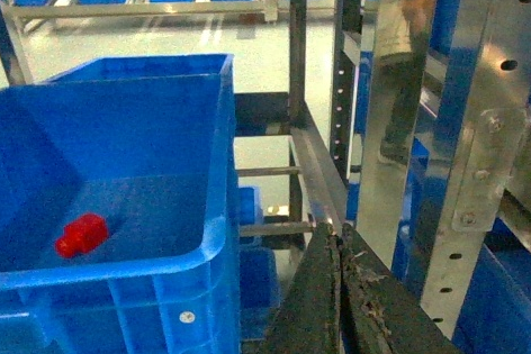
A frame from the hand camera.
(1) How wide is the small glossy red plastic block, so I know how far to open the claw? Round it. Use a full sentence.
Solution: The width across the small glossy red plastic block works out to 4 centimeters.
